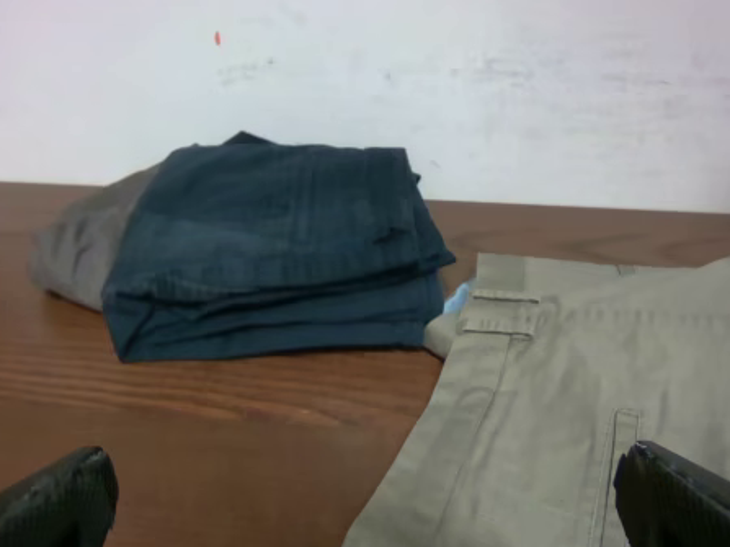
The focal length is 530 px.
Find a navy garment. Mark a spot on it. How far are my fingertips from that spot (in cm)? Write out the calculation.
Where the fingertips would meet: at (363, 473), depth ~ 9.5 cm
Navy garment: at (283, 253), depth ~ 38.9 cm
Ahead = object depth - fingertip depth = 38.9 - 9.5 = 29.4 cm
Right of the fingertips ~ -6.2 cm
Down from the fingertips ~ -5.7 cm
Total distance = sqrt(ahead**2 + right**2 + down**2) = sqrt(29.4**2 + (-6.2)**2 + (-5.7)**2) = 30.6 cm
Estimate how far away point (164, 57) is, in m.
0.544
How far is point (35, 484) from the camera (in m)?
0.075
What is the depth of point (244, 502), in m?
0.274
